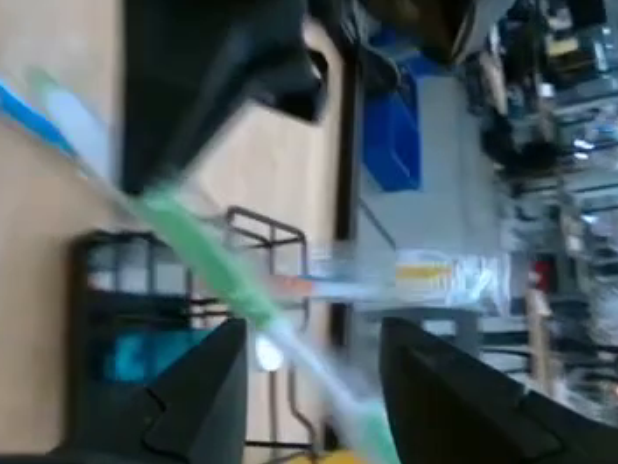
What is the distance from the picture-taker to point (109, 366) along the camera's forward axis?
0.905 ft

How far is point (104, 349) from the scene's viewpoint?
0.275 metres

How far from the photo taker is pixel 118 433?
0.060m

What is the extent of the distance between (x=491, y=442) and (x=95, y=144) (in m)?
0.290

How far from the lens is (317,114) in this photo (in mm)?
278

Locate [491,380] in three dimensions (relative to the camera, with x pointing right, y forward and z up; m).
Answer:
(0.024, 0.079, -0.020)

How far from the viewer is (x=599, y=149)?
16.255 feet

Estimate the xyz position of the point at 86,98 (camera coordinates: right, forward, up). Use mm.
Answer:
(-125, 309, 75)

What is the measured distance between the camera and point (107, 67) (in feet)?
1.083

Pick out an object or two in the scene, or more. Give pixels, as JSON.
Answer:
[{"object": "basket", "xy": [203, 303]}]

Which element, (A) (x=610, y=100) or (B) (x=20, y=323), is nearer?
(B) (x=20, y=323)

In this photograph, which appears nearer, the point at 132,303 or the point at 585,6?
the point at 132,303

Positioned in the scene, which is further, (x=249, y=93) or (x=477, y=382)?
(x=249, y=93)

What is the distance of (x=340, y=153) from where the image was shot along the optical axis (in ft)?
2.140

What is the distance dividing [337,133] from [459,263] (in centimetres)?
43.0

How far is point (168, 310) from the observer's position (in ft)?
0.955

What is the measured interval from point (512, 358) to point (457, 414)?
3.409 m

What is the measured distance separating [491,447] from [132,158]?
13.2 centimetres
